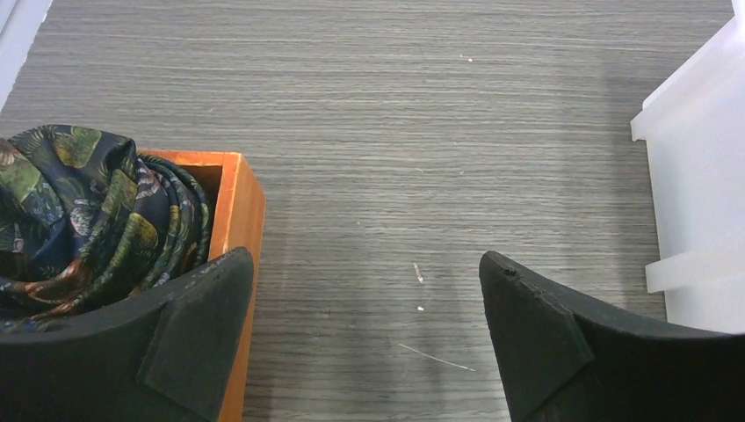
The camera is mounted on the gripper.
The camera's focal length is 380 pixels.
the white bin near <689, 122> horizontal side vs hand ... right
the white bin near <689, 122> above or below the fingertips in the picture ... above
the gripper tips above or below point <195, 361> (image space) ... above
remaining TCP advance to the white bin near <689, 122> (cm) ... 7
